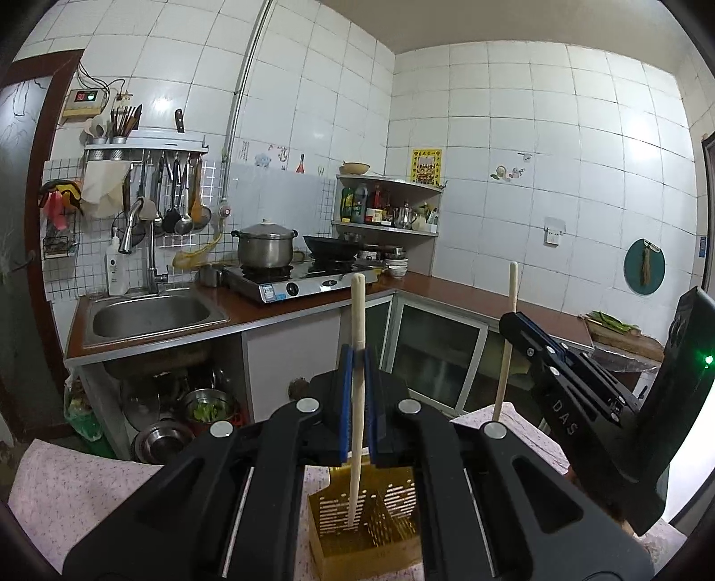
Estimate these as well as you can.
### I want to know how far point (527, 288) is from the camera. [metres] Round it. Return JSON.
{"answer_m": 1.5}

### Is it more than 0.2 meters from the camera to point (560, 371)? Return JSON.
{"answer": false}

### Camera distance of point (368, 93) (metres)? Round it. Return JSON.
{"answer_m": 1.8}

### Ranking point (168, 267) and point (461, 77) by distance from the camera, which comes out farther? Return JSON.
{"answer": "point (461, 77)"}

